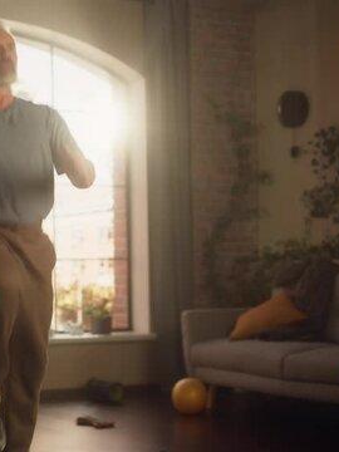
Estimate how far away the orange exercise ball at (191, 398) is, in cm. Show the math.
Endpoints: (170, 396), (208, 396)
Actual size ~ 23.6 cm
Apparent size = 208 - 170 = 38 px
Focal length ~ 980 px
Depth = focal length * actual size / apparent size = 980 * 23.6 / 38 = 608.6 cm
